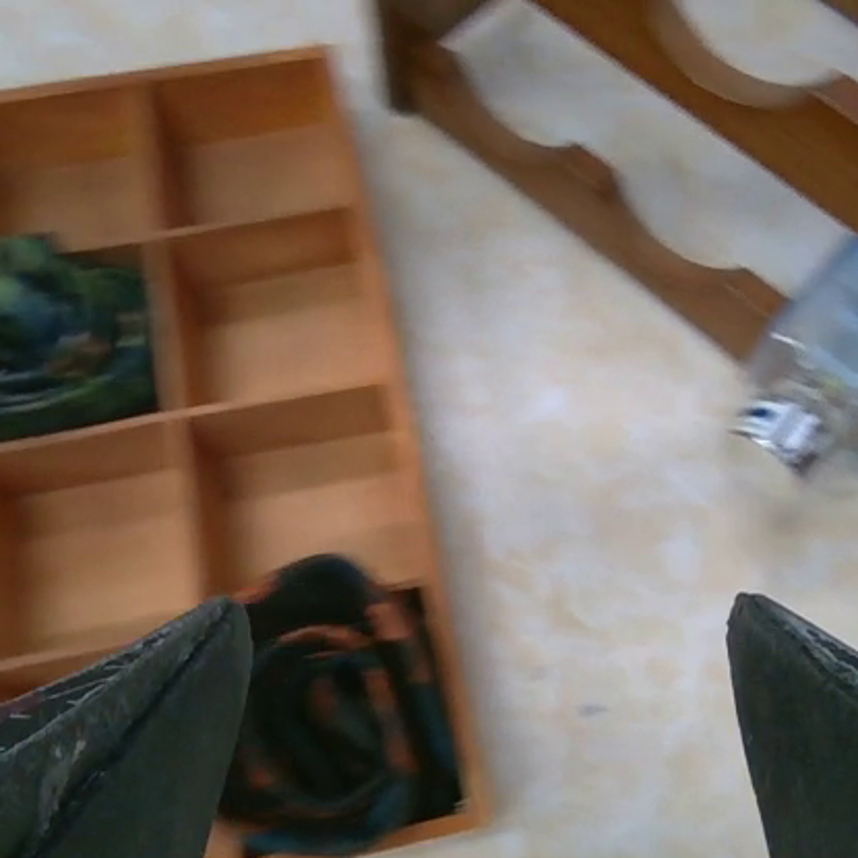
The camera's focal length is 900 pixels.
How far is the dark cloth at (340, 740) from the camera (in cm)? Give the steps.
Real size ~ 9.3 cm
Opposite edges: (337, 855), (347, 562)
Size in the image = sqrt((347 - 337)**2 + (855 - 562)**2) = 293 px
Depth = focal length * real size / size in the image = 900 * 9.3 / 293 = 28.6 cm
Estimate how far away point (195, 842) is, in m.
0.122
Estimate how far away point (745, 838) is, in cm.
34.9
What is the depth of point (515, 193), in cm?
44.1
